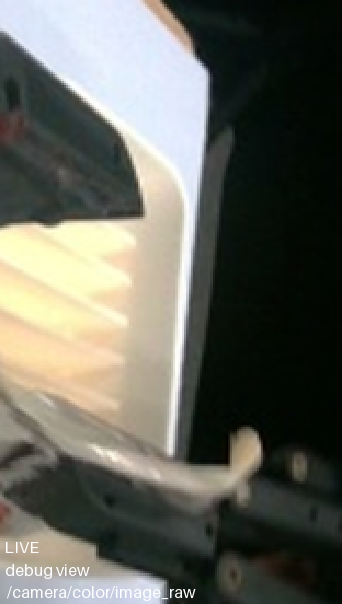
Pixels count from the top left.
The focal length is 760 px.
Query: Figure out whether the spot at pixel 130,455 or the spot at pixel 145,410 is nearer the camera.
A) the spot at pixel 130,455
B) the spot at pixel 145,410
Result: A) the spot at pixel 130,455
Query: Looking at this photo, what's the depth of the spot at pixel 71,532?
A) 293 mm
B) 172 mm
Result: B) 172 mm
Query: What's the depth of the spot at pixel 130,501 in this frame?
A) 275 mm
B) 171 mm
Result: B) 171 mm
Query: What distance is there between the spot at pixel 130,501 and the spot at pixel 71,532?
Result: 16 mm
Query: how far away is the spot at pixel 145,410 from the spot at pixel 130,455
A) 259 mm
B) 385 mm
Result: A) 259 mm
